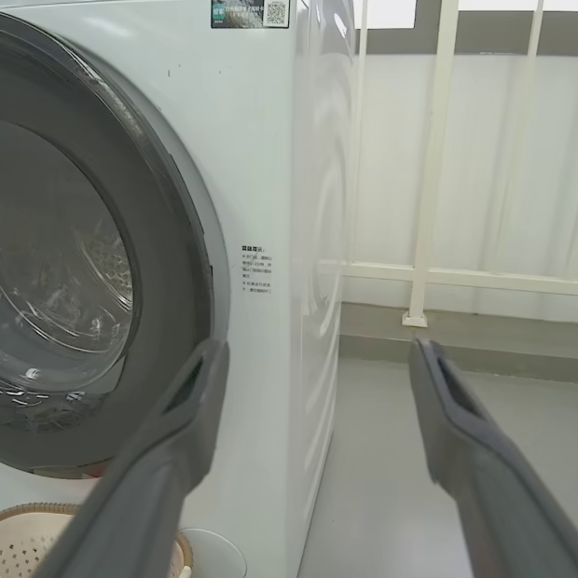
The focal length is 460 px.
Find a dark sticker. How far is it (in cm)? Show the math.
Location: (249, 9)
Edges: (211, 10), (289, 10)
Apparent size = 289 - 211 = 78 px
True size ≈ 6.5 cm
Distance = focal length · true size / apparent size = 460 · 6.5 / 78 = 38.3 cm
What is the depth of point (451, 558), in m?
0.660
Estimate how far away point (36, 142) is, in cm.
47.3
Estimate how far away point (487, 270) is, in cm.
127.2
